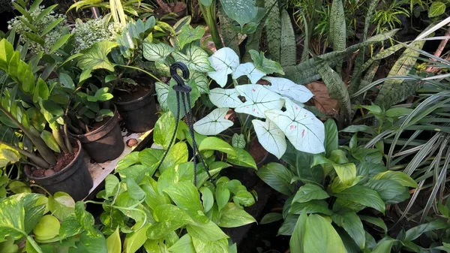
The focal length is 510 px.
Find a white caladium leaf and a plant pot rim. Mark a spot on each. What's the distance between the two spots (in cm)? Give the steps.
White caladium leaf: pixel (299, 127), depth ≈ 147.4 cm
Plant pot rim: pixel (60, 171), depth ≈ 159.7 cm
Difference across the image ≈ 74.5 cm
Depth difference = 159.7 − 147.4 = 12.3 cm
Straight-line distance = √(difference across the image² + depth difference²) = √(74.5² + 12.3²) = 75.5 cm
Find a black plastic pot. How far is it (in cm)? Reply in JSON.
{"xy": [68, 178], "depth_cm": 163.9}
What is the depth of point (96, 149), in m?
1.769
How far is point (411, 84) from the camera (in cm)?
181.0
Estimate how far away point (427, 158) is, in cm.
170.9
